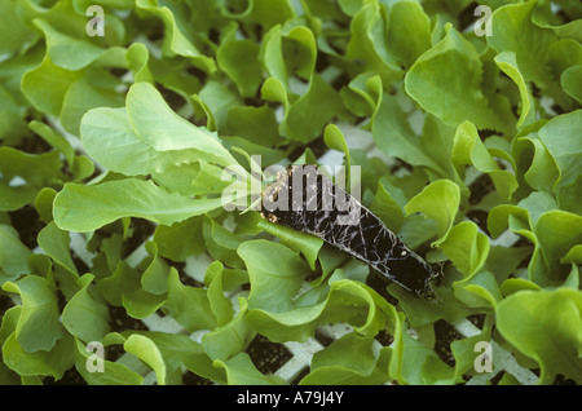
What's the physical length of the dark peat plug? Report lengths in inches.

about 2 in

Does the width of the young lettuce plant located at 145,158 exceed 0.7 in?

yes

